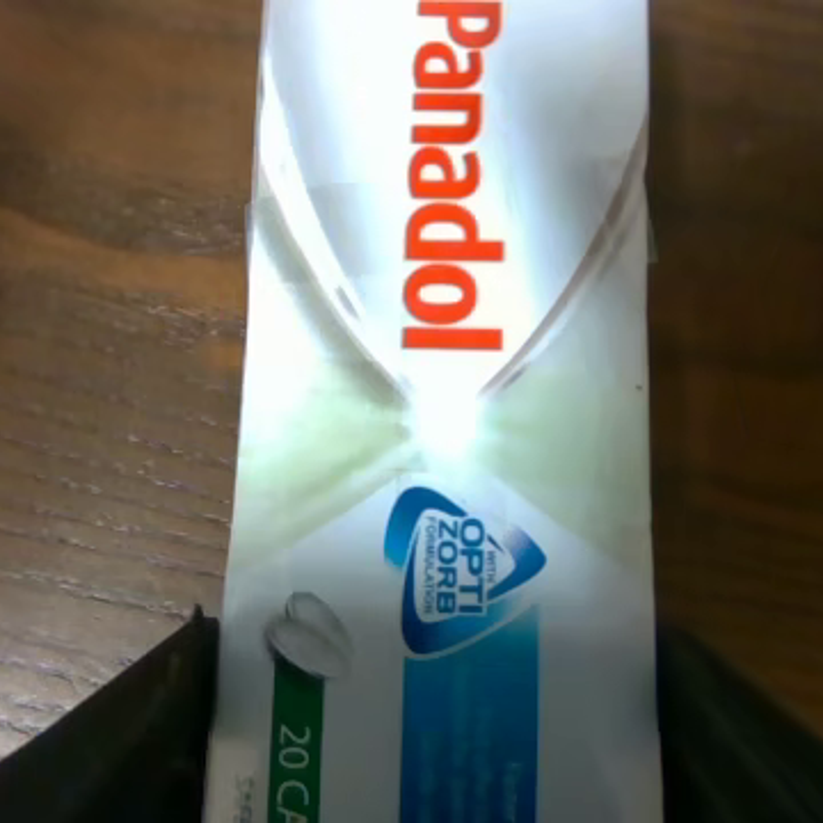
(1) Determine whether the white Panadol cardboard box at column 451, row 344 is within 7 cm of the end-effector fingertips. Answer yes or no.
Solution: yes
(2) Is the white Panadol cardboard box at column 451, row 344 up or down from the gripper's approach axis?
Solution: up
